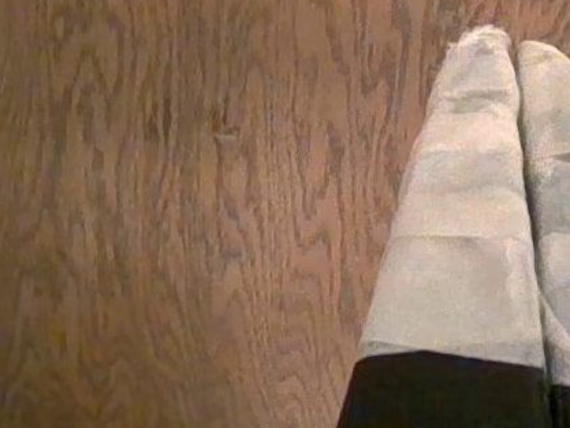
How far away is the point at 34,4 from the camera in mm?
623

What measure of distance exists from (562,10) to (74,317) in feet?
1.302

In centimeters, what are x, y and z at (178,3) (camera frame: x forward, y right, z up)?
(61.1, -7.2, 14.5)

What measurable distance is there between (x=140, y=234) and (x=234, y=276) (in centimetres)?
7.1

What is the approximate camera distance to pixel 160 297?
0.632 metres

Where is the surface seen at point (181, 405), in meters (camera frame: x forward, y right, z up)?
(0.638, -0.067, -0.129)

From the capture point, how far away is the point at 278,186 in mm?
614

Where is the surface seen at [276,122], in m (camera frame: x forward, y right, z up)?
(0.610, -0.004, 0.064)

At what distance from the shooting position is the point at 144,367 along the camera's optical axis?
63.8 centimetres

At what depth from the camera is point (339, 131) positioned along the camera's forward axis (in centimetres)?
60.5

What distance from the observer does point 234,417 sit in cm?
63.4

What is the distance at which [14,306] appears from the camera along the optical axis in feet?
2.117

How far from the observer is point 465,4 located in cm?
58.5

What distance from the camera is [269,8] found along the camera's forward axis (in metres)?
0.603
